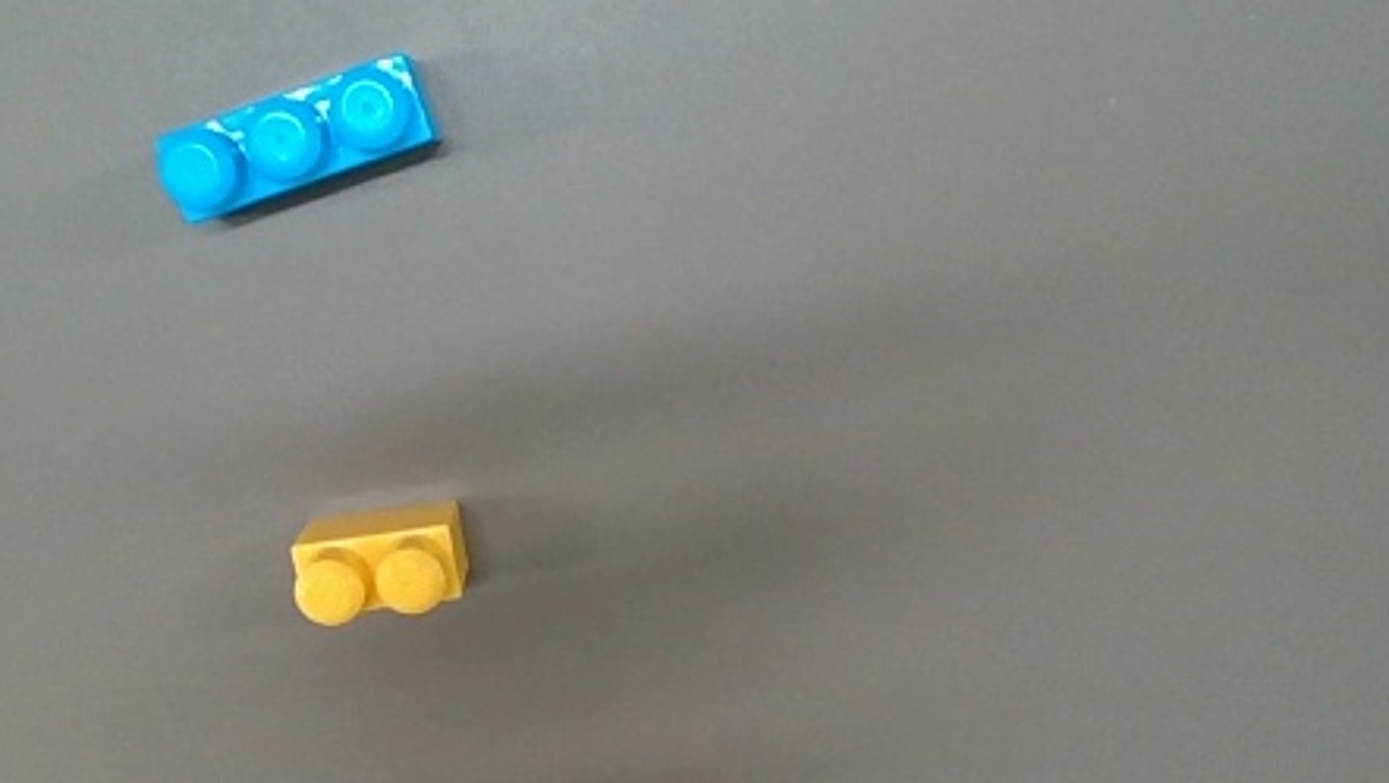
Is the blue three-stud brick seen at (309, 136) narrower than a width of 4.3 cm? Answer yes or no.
Yes
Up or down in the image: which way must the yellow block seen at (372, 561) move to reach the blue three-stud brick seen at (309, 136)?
Up
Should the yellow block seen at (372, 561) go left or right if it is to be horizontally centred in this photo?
Right
